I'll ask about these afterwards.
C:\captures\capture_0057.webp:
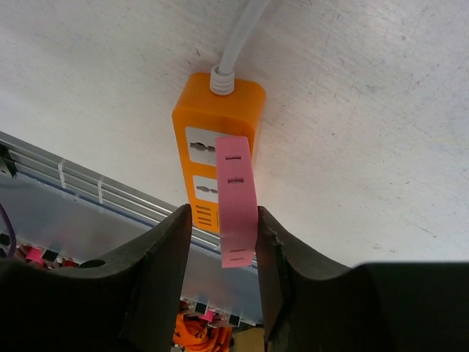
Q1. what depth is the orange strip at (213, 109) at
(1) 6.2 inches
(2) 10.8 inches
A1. (1) 6.2 inches

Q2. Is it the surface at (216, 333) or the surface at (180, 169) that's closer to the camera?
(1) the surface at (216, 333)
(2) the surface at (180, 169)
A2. (2) the surface at (180, 169)

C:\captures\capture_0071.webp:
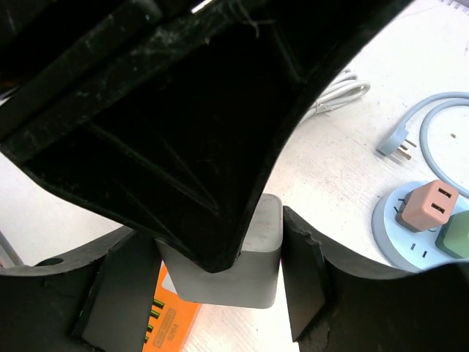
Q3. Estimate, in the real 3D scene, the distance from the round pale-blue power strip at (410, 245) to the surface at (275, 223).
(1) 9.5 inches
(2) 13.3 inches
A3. (1) 9.5 inches

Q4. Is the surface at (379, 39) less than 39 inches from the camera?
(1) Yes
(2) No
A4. (1) Yes

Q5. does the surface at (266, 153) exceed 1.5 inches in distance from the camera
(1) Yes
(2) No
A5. (1) Yes

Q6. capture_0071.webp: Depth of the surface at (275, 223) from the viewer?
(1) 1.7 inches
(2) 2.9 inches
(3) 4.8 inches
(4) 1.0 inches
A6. (3) 4.8 inches

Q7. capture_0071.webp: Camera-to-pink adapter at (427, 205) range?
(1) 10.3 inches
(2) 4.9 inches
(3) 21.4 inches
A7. (1) 10.3 inches

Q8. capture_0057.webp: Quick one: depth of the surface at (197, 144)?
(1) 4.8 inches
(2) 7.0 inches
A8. (2) 7.0 inches

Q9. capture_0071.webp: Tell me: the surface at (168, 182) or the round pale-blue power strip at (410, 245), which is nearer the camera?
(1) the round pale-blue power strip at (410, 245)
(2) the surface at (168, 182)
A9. (2) the surface at (168, 182)

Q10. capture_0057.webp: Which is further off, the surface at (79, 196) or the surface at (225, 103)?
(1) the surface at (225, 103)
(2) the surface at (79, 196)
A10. (2) the surface at (79, 196)

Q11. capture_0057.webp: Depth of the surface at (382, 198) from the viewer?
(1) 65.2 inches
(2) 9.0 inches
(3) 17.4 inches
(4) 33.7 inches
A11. (2) 9.0 inches

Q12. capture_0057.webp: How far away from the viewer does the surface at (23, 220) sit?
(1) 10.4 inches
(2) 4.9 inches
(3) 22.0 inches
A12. (3) 22.0 inches

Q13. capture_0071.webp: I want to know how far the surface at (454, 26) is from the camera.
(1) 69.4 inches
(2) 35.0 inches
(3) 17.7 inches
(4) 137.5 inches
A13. (3) 17.7 inches

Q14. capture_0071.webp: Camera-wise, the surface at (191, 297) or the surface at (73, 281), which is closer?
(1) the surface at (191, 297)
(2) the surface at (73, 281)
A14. (2) the surface at (73, 281)

